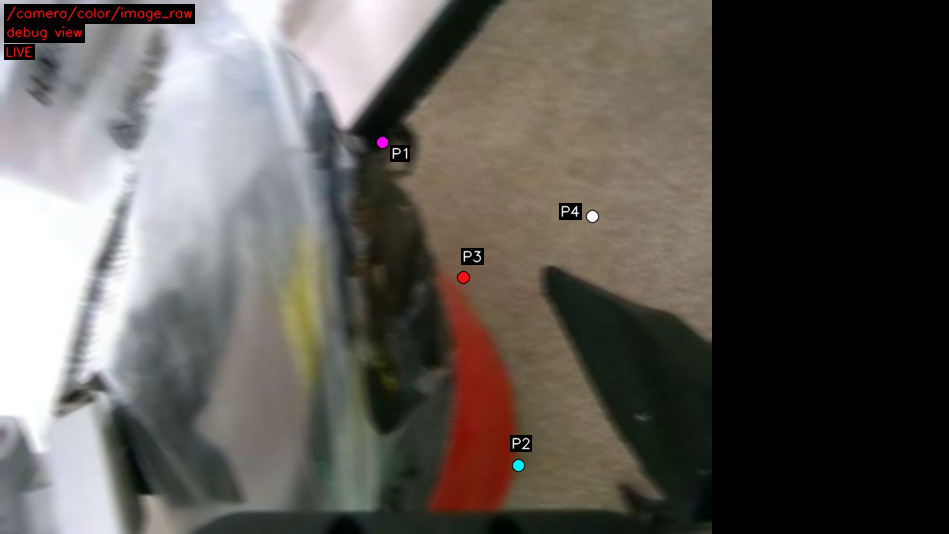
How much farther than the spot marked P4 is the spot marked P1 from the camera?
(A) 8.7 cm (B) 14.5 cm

B

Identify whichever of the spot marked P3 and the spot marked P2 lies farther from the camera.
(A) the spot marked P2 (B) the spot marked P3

B

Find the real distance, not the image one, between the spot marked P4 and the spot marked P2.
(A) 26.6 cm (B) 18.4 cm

B

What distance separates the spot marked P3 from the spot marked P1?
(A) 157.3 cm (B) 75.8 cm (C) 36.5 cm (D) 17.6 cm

D

